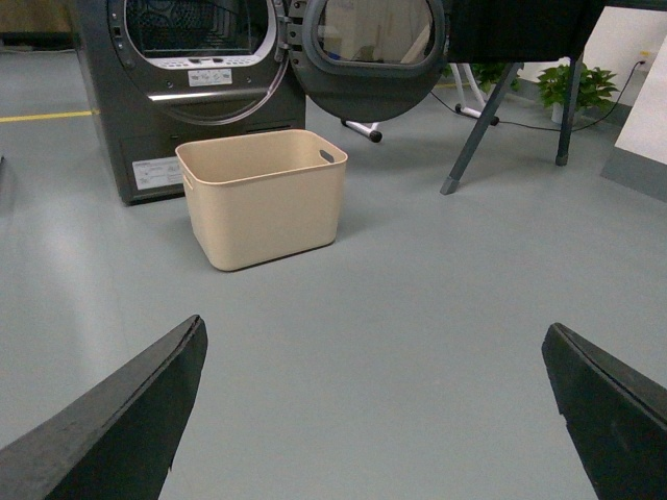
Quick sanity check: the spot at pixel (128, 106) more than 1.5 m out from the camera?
no
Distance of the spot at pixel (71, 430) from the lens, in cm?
about 6.3 cm
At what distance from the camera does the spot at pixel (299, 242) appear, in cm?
about 108.5 cm
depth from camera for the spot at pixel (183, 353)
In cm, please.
about 8.6 cm
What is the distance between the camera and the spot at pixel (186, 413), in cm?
about 9.1 cm
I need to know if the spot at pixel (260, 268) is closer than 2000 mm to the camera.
yes
